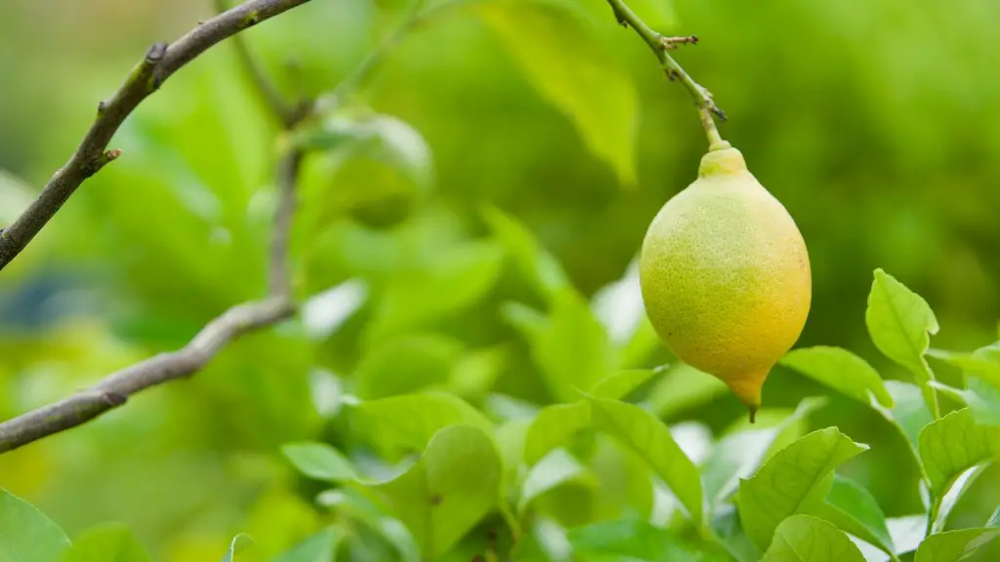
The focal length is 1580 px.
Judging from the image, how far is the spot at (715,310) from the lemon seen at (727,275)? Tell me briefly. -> Looks like 13 mm.
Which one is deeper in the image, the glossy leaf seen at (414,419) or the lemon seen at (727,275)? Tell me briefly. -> The glossy leaf is further.
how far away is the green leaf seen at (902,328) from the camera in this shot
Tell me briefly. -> I'd estimate 562 mm.
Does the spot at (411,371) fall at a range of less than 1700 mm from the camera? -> Yep.
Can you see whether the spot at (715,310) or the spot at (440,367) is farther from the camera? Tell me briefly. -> I think the spot at (440,367).
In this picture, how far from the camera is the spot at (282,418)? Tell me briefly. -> Maybe 829 mm.
